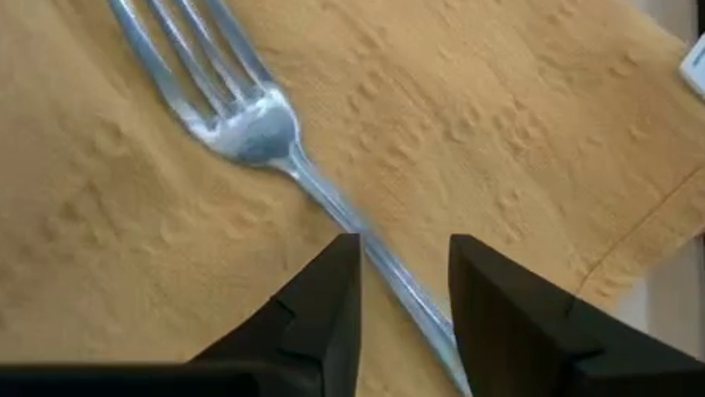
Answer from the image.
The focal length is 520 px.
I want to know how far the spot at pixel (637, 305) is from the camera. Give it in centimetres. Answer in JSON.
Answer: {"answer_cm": 18.8}
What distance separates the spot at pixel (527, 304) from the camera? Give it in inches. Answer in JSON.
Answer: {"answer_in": 2.9}
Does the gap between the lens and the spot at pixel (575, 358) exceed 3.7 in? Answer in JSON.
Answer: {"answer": false}
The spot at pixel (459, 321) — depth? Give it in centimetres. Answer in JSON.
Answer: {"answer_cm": 9.7}
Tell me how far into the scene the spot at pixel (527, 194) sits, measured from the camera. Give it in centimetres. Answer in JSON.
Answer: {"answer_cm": 16.7}
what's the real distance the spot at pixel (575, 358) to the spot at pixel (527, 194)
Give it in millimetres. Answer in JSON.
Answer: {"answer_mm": 113}
